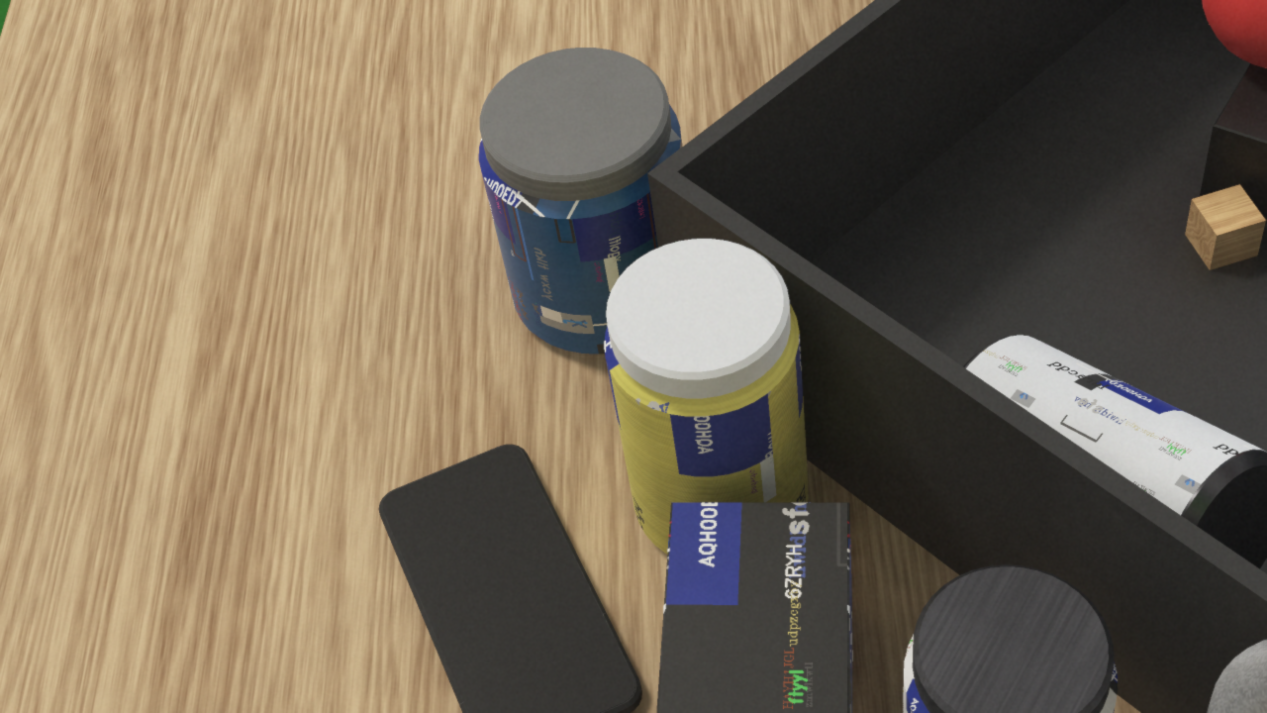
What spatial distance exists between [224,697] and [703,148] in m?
0.29

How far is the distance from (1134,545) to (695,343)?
0.17m

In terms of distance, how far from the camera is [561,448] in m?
0.81

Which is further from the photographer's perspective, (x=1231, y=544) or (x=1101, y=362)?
(x=1101, y=362)

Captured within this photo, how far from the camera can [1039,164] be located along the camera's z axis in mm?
874

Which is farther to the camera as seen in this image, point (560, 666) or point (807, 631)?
point (560, 666)

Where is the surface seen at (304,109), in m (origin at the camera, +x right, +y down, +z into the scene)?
(-0.171, -0.128, 0.958)

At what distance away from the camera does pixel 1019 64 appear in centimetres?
89.1

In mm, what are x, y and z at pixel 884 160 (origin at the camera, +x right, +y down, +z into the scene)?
(115, -90, 848)

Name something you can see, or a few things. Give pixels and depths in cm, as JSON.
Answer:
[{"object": "phone", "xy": [506, 591], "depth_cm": 75.3}, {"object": "jar", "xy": [573, 183], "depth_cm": 74.7}]

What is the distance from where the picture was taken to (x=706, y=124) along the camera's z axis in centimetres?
91.9

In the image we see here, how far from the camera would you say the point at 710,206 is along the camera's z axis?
721mm

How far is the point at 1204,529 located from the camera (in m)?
0.65

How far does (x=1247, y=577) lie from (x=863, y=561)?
0.623ft

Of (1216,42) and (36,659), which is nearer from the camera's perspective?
(36,659)

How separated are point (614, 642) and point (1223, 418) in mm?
273

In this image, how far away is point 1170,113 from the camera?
0.89 m

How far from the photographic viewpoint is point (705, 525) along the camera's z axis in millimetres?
681
